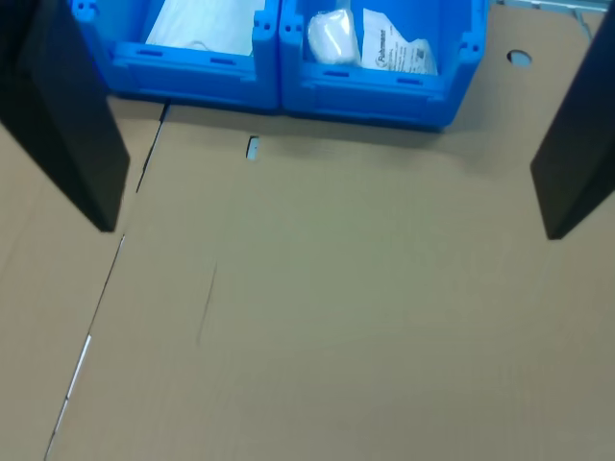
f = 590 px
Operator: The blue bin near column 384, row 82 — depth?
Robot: Looks like 18.8in.
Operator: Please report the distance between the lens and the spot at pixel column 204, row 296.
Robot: Maybe 16.7in.
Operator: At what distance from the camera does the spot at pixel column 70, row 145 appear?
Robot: Estimated at 3.7in.
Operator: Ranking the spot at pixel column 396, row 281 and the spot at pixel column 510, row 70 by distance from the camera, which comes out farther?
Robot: The more distant is the spot at pixel column 510, row 70.
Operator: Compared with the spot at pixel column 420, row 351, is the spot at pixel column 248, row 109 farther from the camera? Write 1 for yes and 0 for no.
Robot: 1
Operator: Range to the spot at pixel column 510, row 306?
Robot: I'd estimate 17.0in.
